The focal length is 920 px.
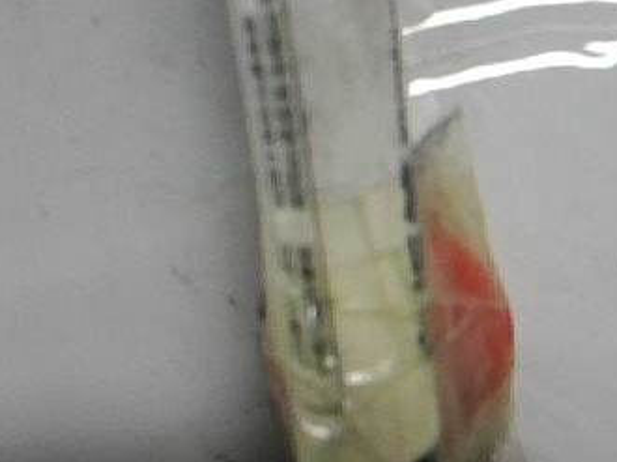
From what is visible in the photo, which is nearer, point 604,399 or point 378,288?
point 378,288

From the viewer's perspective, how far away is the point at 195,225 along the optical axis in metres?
0.110

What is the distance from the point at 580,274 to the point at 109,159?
0.186ft

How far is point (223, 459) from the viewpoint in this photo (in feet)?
0.386

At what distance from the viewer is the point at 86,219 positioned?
0.358 feet

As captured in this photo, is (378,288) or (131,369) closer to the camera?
(378,288)

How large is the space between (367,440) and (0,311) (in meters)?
0.048

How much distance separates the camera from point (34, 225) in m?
0.109

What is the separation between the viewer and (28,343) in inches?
4.46

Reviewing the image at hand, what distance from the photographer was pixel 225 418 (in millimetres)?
116

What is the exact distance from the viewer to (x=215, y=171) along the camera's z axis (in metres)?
0.109

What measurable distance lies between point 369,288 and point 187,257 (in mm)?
30

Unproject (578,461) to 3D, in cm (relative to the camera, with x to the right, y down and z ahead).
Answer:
(3.6, 3.0, 11.8)

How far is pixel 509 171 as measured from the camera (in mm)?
108

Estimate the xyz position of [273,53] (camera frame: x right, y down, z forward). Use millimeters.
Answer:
(-3, -16, 87)

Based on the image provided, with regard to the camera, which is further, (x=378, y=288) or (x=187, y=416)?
(x=187, y=416)

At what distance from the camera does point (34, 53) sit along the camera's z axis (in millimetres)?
104

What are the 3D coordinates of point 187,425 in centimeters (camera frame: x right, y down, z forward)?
(-1.5, 2.4, 11.6)

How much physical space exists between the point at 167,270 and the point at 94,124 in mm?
18
